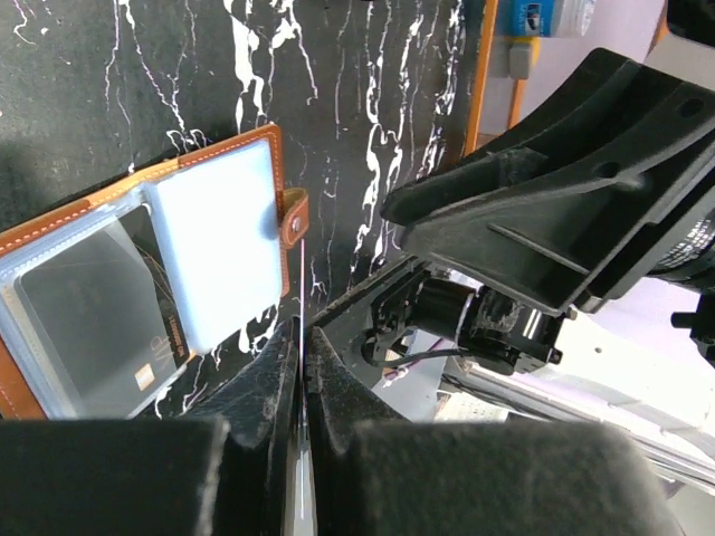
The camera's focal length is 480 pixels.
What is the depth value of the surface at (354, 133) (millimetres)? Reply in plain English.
The distance from the camera to the surface at (354, 133) is 336 mm.
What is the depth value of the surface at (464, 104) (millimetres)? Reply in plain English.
The distance from the camera to the surface at (464, 104) is 526 mm.
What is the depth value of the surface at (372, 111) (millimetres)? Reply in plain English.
The distance from the camera to the surface at (372, 111) is 349 mm.
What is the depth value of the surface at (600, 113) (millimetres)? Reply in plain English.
The distance from the camera to the surface at (600, 113) is 221 mm.
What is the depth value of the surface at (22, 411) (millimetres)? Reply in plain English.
The distance from the camera to the surface at (22, 411) is 160 mm.
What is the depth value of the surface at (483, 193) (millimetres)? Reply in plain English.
The distance from the camera to the surface at (483, 193) is 199 mm.
